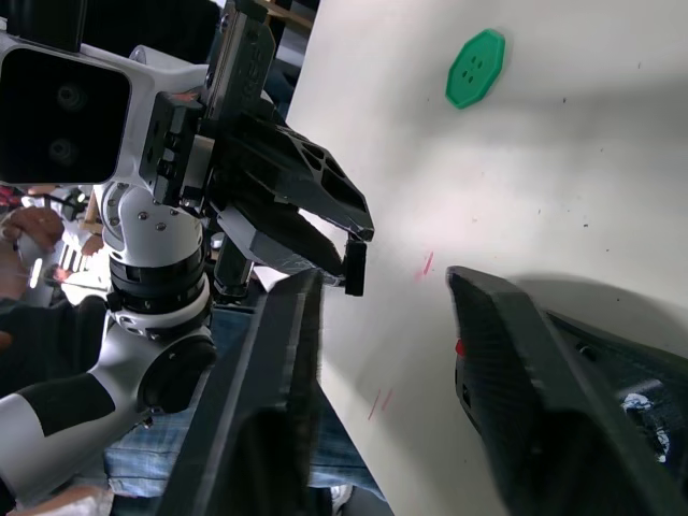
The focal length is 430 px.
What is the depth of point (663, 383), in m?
0.116
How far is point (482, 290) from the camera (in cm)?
8.0
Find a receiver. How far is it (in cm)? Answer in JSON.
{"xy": [355, 270], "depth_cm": 11.1}
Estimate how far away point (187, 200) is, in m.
0.153
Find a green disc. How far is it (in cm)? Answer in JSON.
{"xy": [473, 67], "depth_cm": 24.8}
